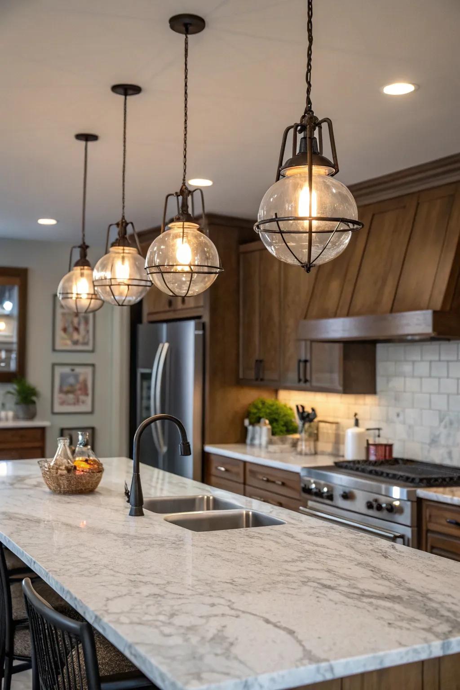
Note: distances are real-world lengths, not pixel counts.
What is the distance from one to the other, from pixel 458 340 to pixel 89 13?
2.85 meters

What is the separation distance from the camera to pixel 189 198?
4898 millimetres

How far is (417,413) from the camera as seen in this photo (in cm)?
466

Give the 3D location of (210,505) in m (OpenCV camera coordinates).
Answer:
(-0.08, 0.70, 3.19)

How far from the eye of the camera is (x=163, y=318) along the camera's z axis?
21.0 ft

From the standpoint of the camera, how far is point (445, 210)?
4.04 meters

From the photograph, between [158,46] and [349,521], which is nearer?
[158,46]

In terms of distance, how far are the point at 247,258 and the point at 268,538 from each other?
3.64 metres

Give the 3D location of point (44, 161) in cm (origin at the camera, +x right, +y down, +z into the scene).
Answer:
(-108, -107, 429)

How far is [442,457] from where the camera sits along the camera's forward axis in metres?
4.46

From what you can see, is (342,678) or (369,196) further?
(369,196)

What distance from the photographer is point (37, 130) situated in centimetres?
372

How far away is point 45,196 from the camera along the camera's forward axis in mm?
5199

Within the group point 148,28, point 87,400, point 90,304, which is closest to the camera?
point 148,28

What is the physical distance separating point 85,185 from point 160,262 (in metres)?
1.94

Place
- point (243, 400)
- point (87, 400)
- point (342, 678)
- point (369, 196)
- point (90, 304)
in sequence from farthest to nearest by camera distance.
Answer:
point (87, 400), point (243, 400), point (369, 196), point (90, 304), point (342, 678)

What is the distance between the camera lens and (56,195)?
17.0 ft

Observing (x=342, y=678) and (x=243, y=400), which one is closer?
(x=342, y=678)

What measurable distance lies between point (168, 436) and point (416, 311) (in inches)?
103

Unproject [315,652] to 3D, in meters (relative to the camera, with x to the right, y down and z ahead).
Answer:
(0.16, 0.58, 1.38)

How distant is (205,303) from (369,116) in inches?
102

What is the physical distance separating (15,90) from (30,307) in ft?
14.1

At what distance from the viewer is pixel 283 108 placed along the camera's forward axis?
3348 millimetres
